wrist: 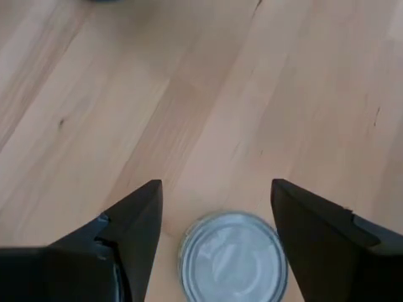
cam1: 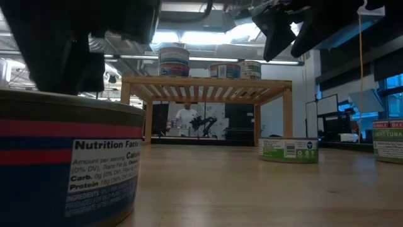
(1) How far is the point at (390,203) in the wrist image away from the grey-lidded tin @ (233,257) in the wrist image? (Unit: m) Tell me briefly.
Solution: 0.184 metres or so.
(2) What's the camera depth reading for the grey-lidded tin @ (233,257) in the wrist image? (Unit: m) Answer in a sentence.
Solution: It's 0.217 metres away.
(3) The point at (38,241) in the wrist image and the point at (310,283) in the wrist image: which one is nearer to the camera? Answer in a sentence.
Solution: The closer one is the point at (310,283) in the wrist image.
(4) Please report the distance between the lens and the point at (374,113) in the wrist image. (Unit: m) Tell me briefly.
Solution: 0.299 metres or so.
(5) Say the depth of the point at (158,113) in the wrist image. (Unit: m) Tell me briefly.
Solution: 0.250 metres or so.
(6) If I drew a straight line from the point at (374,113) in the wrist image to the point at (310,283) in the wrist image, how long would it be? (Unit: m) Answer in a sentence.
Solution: It's about 0.277 metres.
